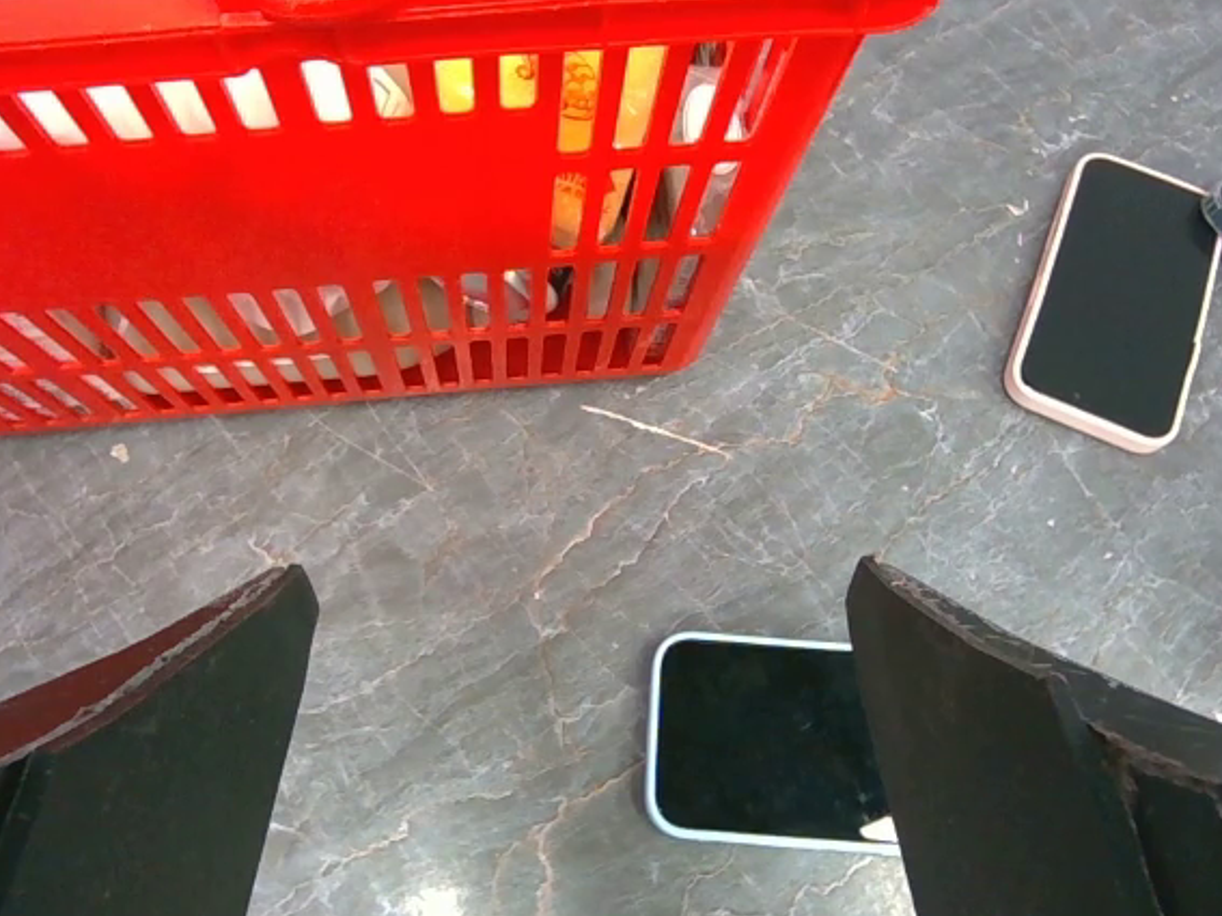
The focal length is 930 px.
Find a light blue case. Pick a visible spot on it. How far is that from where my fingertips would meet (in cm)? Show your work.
Where the fingertips would meet: pixel (581, 584), depth ≈ 14.9 cm
Light blue case: pixel (755, 738), depth ≈ 34.9 cm
Forward = object depth − fingertip depth = 34.9 − 14.9 = 20.0 cm
Right of the fingertips ≈ 6.3 cm
Down from the fingertips ≈ 8.3 cm
Distance = √(forward² + right² + down²) = √(20.0² + 6.3² + 8.3²) = 22.6 cm
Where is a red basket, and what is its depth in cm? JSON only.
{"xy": [203, 272], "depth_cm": 29.1}
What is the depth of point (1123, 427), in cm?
39.9
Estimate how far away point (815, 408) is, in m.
0.415
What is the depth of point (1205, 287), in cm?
43.1
